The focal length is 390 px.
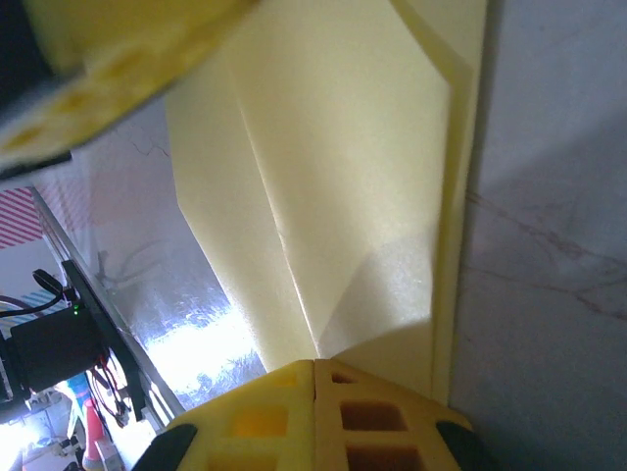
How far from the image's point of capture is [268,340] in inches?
4.39

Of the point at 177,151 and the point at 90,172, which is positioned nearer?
the point at 177,151

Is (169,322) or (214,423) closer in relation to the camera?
(214,423)

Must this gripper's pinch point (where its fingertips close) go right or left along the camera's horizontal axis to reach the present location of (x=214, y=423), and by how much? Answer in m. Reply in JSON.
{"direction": "left", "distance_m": 0.017}

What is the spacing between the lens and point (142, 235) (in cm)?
17.8

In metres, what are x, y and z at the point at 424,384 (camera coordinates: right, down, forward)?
(0.021, 0.027, 0.069)

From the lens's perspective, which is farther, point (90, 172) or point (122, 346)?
point (122, 346)

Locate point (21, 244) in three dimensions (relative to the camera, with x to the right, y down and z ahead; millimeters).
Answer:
(-443, 12, 585)

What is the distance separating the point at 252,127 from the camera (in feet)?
0.284

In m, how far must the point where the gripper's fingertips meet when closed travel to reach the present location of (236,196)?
0.051

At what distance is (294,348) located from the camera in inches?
3.99

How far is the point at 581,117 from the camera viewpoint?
40 millimetres

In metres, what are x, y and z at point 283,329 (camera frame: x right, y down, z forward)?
(-0.007, 0.025, 0.103)

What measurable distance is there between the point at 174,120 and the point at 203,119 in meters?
0.018

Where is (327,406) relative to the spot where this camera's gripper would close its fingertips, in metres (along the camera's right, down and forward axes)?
(0.002, -0.005, -0.024)

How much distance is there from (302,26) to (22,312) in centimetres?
39.6

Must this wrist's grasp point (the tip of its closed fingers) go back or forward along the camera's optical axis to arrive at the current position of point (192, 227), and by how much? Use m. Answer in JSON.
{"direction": "forward", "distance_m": 0.037}

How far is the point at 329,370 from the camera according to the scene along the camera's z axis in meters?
0.084

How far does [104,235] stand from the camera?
9.57 inches

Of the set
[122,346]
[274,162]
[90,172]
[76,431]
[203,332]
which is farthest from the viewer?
[76,431]

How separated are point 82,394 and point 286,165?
2.592ft

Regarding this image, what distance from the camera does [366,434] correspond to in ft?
0.198

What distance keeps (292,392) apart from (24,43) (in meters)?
0.069

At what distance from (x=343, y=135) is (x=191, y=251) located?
88 millimetres

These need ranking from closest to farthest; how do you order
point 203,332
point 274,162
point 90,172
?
point 274,162 < point 203,332 < point 90,172

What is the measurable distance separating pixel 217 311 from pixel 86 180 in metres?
0.159

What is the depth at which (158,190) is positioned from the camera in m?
0.145
